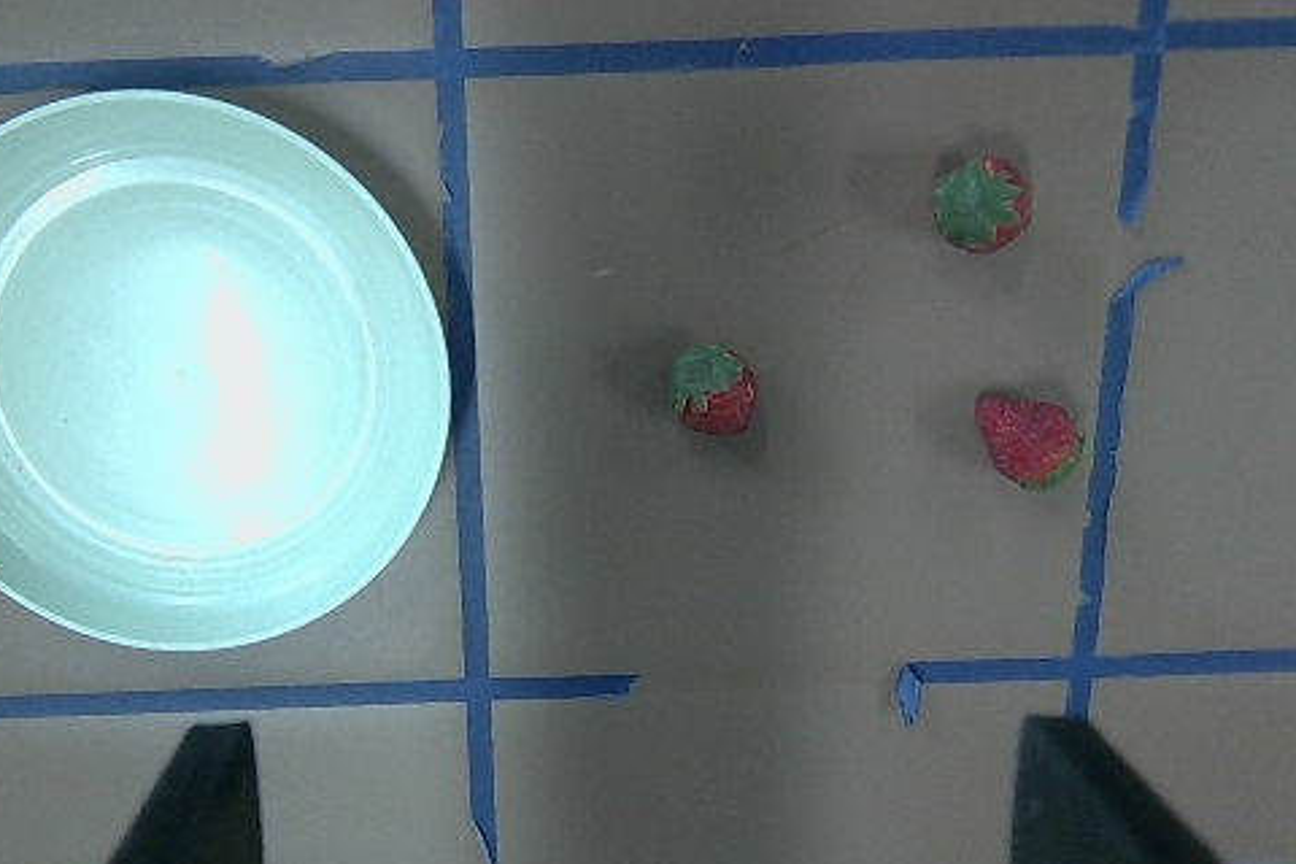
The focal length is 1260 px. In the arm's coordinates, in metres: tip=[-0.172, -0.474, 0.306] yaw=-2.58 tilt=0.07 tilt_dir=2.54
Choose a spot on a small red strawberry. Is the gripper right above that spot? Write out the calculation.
Small red strawberry: pixel (1035, 438)
Going straight down, the gripper lands at: (569, 325)
Offset right in the image ≈ 0.164 m
Offset up in the image ≈ -0.039 m
Image right, in the arm's axes = (cos(yaw), sin(yaw)) = (cos(-2.58), sin(-2.58)) = (-0.846, -0.533)
Image up, in the arm's axes = (-sin(yaw), cos(yaw)) = (0.533, -0.846)
Move = offset right × image right + offset up × image up = 0.164 × (-0.846, -0.533) + (-0.039) × (0.533, -0.846) = (-0.160, -0.054) m
Goal = tip + move = (-0.172, -0.474) + (-0.160, -0.054) = (-0.332, -0.528) m
Length of the move = √((-0.160)² + (-0.054)²) = 0.169 m
Lined up (within 0.02 m)? 0.169 ≥ 0.02, so no
